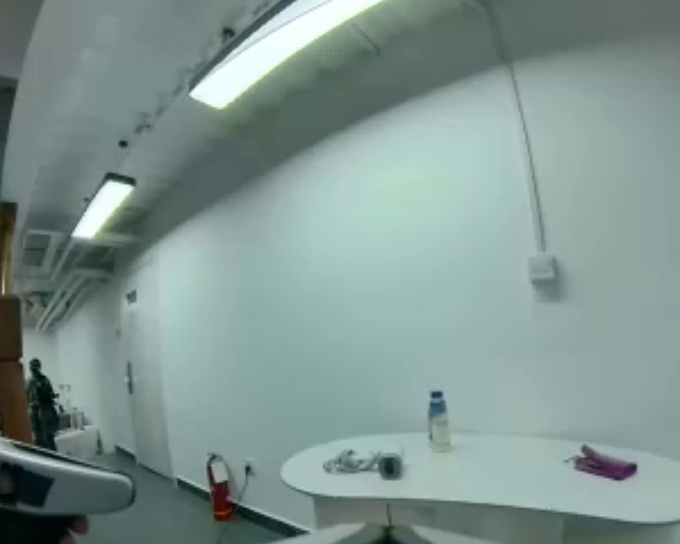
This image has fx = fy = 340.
Relative to the camera, the spot at <137, 533> sits at a depth of 5.8 ft.
In camera coordinates, the spot at <603, 71> has a depth of 3.4 ft.
Of the pair the spot at <437, 126> and the spot at <187, 262>, the one farther out is the spot at <187, 262>.
